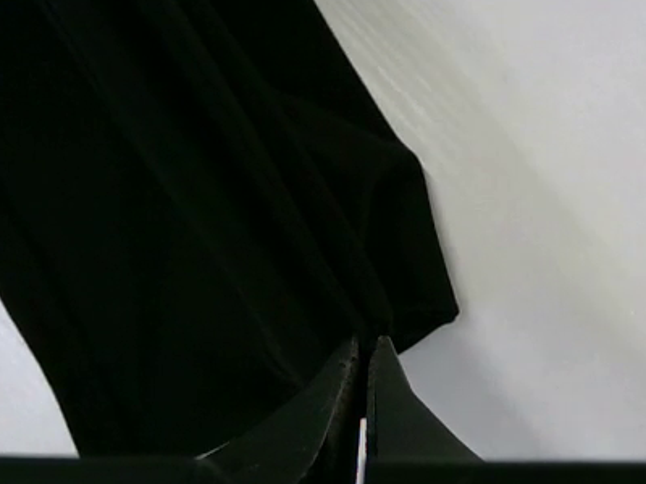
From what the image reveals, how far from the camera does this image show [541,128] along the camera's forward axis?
27.0 cm

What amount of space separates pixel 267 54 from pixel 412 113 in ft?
0.222

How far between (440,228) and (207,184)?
0.331 feet

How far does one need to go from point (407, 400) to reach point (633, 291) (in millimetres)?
205

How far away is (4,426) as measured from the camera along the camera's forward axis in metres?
0.299

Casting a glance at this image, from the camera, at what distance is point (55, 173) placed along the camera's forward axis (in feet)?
0.950

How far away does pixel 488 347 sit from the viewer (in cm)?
27.2

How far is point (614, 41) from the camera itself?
26.7 centimetres

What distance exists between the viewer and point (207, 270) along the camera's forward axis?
0.913 feet

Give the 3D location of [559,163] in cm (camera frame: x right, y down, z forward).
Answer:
(10.3, -3.4, 26.9)

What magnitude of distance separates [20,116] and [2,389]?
12.2cm

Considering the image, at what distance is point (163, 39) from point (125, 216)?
0.077m

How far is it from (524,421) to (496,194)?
0.332 feet

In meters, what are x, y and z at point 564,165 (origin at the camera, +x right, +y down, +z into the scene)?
(0.105, -0.034, 0.269)

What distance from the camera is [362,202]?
0.267 metres

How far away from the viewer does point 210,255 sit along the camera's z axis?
27.6 cm

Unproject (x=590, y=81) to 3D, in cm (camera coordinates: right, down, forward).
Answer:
(11.7, -7.0, 26.8)

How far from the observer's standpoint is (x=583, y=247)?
26.7 centimetres
